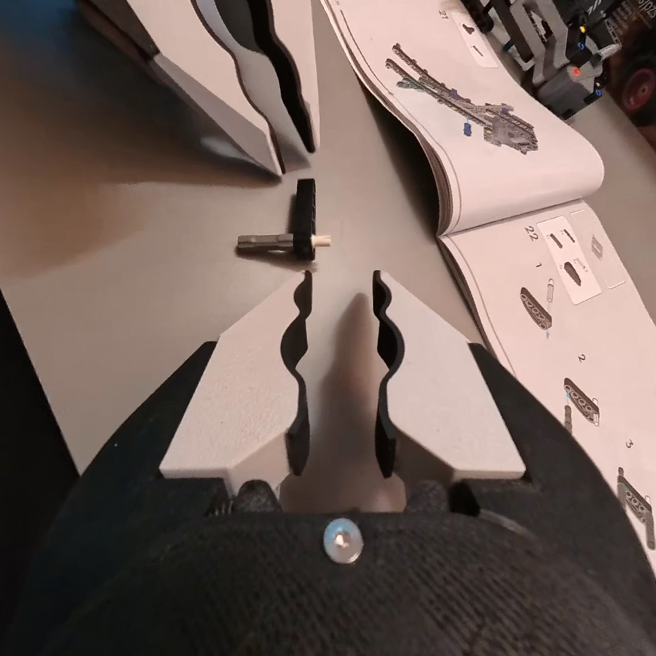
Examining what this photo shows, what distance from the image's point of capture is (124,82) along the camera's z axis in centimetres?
15.5

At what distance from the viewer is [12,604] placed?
4.67 inches

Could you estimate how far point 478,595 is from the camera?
4.6 centimetres

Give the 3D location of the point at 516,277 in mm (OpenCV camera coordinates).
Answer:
(107, -30, 186)

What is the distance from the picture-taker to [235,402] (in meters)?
0.078

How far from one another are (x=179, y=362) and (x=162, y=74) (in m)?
0.105

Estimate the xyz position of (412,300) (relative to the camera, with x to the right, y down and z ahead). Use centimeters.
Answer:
(2.8, -1.0, 11.0)

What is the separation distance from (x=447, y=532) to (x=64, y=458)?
0.422ft

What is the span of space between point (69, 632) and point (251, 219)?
14.2 cm

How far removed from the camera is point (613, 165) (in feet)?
0.797

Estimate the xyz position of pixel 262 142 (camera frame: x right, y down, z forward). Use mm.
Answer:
(-28, -82, 144)

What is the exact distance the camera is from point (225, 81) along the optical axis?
4.85 inches

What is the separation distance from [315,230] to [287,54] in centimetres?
7.0

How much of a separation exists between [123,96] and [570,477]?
213mm

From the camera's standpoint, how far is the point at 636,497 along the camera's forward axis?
0.175m

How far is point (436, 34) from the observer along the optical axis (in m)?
0.222

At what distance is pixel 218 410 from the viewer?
76 millimetres

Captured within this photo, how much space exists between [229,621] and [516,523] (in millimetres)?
44
